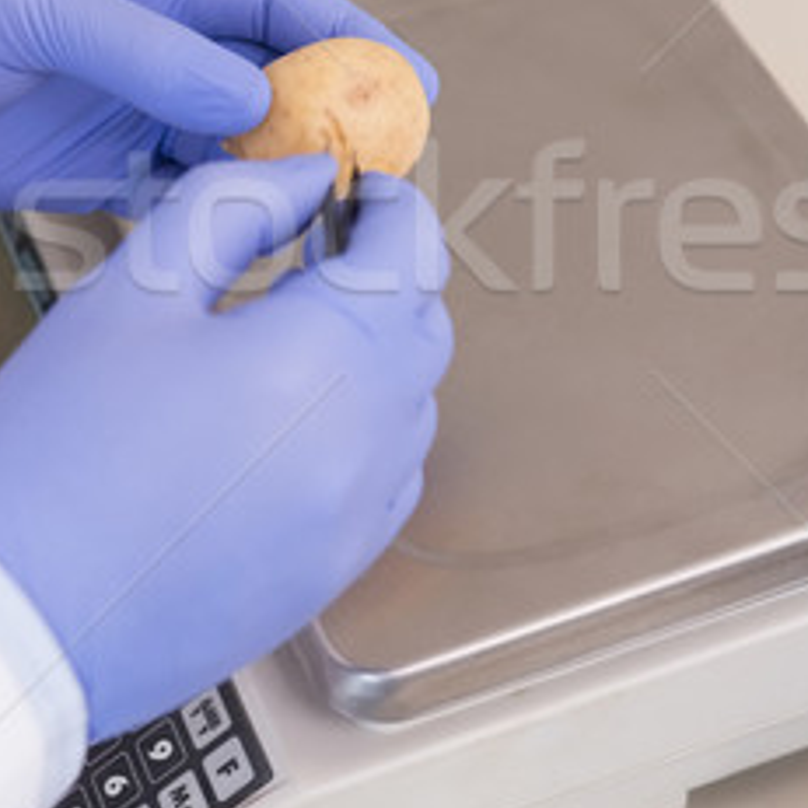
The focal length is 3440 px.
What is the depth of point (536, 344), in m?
0.94
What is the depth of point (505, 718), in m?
0.88
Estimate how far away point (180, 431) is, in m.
0.86
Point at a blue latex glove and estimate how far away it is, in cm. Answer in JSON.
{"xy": [204, 431], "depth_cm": 86.7}
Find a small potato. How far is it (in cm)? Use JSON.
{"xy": [344, 110], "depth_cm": 92.5}
